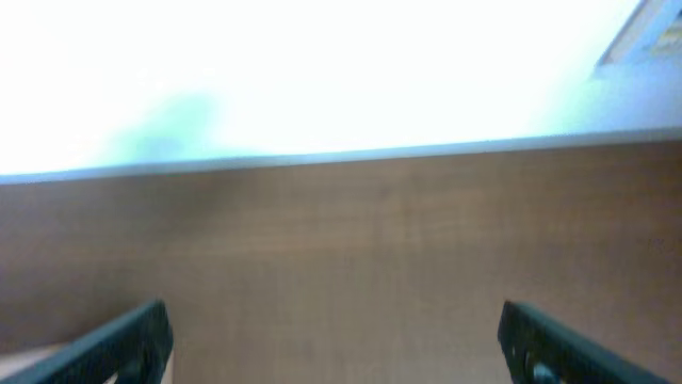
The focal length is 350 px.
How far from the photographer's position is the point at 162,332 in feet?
0.297

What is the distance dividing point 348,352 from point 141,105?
383mm

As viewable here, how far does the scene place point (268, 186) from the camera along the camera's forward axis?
49.6cm

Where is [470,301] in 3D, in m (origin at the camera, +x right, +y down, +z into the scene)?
(0.153, 0.127, 0.398)

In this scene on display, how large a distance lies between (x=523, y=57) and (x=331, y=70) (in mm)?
209

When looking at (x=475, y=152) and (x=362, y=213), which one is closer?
(x=362, y=213)

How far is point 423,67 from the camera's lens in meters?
0.383

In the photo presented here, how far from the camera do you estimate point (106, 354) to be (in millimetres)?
69

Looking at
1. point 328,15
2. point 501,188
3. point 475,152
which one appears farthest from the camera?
point 475,152

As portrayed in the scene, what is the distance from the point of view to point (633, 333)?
37.0cm

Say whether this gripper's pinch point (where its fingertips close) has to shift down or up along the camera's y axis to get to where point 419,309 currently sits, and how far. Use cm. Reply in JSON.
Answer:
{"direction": "down", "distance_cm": 10.2}

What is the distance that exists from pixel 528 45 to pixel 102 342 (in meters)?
0.423

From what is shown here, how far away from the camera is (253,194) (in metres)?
0.492

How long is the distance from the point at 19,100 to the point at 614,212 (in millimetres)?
747

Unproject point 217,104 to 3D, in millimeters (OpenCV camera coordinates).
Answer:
(-147, -107, 424)

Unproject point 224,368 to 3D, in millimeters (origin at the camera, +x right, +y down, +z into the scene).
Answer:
(-126, 196, 380)

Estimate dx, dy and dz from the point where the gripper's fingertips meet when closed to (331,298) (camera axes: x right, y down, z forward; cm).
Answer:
(-0.7, 9.2, 31.6)

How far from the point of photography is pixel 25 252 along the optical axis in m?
0.472

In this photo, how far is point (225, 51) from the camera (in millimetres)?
358

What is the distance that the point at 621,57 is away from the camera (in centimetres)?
36.8

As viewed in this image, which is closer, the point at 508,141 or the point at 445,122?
the point at 445,122

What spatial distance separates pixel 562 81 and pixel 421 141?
0.180 metres

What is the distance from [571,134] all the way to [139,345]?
56.8cm

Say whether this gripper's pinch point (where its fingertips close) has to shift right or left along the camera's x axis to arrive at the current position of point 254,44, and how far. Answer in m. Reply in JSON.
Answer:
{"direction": "left", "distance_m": 0.085}

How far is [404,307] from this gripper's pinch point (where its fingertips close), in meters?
0.330

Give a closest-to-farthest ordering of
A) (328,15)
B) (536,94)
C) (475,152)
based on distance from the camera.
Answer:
(328,15)
(536,94)
(475,152)
